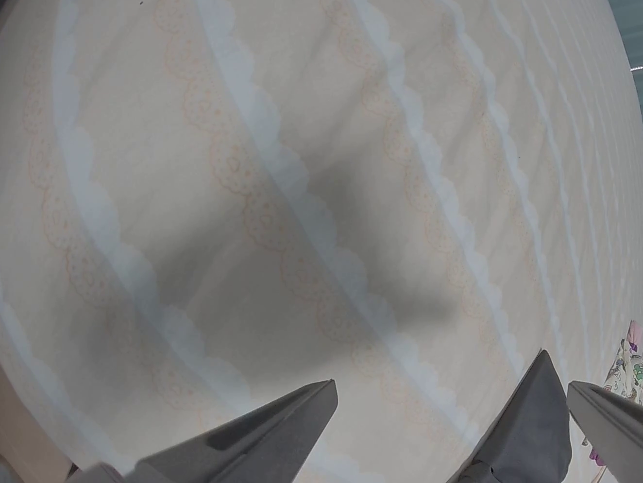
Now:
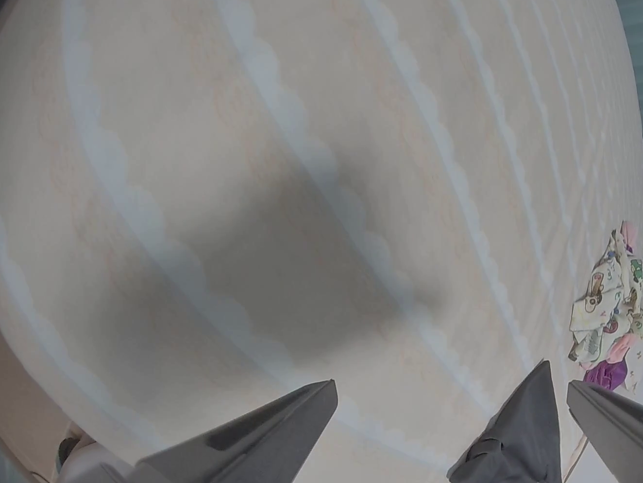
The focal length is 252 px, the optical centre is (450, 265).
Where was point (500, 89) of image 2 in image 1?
[565, 342]
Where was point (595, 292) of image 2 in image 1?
hidden
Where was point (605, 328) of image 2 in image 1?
hidden
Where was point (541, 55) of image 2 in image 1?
[591, 280]
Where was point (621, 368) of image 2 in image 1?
hidden
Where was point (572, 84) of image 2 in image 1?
[607, 273]
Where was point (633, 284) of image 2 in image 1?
[634, 385]
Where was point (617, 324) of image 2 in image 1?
hidden
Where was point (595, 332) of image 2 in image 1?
hidden
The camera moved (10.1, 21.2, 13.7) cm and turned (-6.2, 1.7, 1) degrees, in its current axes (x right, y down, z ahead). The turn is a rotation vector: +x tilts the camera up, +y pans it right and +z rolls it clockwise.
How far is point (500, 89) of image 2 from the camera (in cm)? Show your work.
Same point in image 1: (565, 342)
Lens distortion: too large to triangulate
Estimated depth ≈ 18.4 cm
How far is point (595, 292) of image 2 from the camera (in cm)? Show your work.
Same point in image 1: hidden, so can't triangulate
Estimated depth ≈ 41.8 cm
